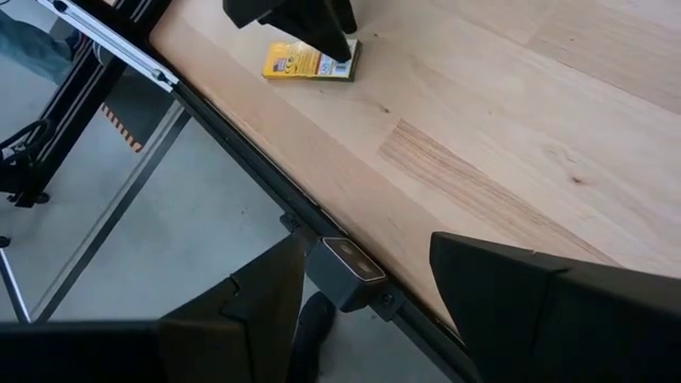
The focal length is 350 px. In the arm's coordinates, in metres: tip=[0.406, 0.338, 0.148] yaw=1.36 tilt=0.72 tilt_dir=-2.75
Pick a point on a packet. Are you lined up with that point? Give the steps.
Packet: at (294, 62)
Going straight down, the gripper lands at: (452, 258)
Error right in the picture ≈ -0.136 m
Error up in the picture ≈ 0.189 m
Picture right, in the arm's axes = (cos(yaw), sin(yaw)) = (cos(1.36), sin(1.36)) = (0.209, 0.978)
Picture up, in the arm's axes = (-sin(yaw), cos(yaw)) = (-0.978, 0.209)
Move = error right · picture right + error up · picture up = -0.136 · (0.209, 0.978) + 0.189 · (-0.978, 0.209) = (-0.213, -0.094) m
Target = tip + move = (0.406, 0.338) + (-0.213, -0.094) = (0.193, 0.244) m
Distance to move = √((-0.213)² + (-0.094)²) = 0.233 m
Lined up (within 0.02 m)? 0.233 ≥ 0.02, so no
